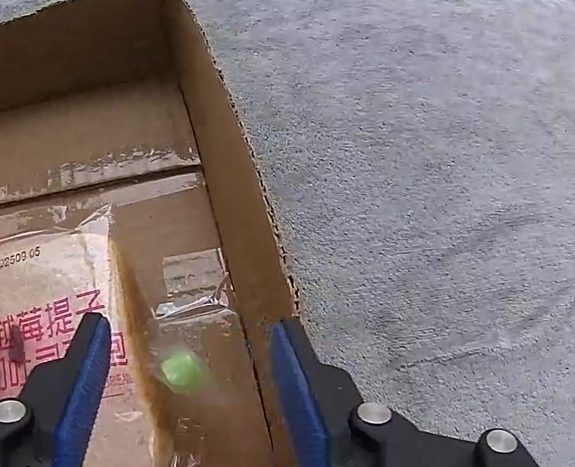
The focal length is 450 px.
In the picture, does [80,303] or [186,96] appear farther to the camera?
[186,96]

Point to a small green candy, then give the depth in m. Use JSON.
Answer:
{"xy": [182, 372], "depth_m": 0.182}

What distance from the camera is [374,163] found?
0.830 feet

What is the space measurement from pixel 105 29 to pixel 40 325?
6.94 inches

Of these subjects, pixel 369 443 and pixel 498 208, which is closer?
pixel 369 443

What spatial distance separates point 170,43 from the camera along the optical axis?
9.64 inches

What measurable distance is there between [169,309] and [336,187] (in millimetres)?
109

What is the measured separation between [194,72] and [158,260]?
0.10 m

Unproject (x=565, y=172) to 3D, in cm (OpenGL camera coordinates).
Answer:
(20.1, 3.9, -27.3)

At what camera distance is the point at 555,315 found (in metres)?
0.22

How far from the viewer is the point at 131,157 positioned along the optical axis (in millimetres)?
230

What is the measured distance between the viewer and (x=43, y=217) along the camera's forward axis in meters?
0.21

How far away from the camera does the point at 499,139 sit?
277 mm

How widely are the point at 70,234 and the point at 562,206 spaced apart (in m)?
0.29

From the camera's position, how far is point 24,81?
0.749ft

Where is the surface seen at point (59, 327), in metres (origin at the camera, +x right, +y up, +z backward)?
(-0.078, -0.034, -0.139)

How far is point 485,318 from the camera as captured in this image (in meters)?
0.21

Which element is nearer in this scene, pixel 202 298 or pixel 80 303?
pixel 80 303
